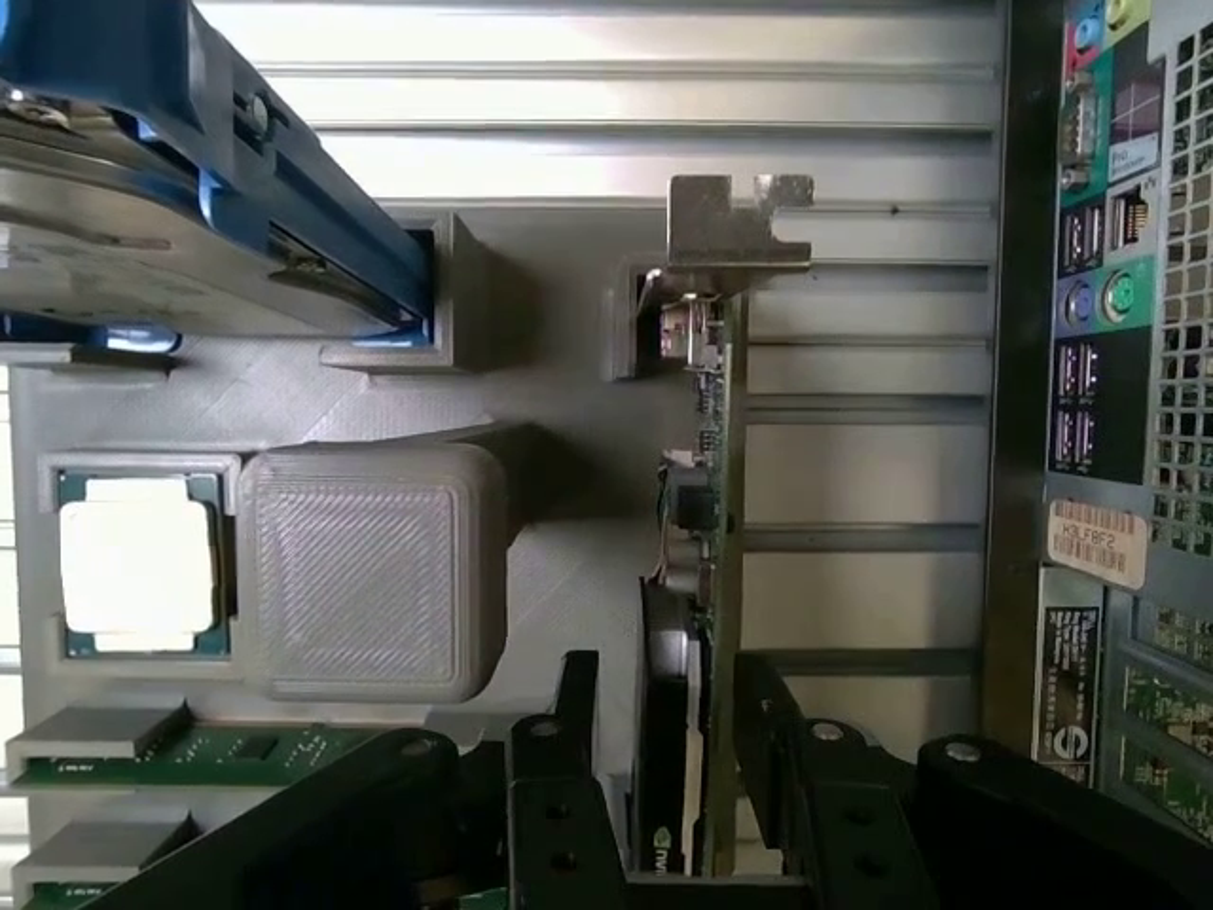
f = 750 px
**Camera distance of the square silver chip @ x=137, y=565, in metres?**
Close to 0.207 metres.

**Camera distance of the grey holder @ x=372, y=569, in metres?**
Close to 0.080 metres.

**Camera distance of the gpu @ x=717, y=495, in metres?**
Close to 0.145 metres.

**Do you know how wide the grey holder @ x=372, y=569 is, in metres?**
Close to 0.029 metres.

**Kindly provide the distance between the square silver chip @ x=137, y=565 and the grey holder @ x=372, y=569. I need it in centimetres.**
About 16.7 centimetres apart.

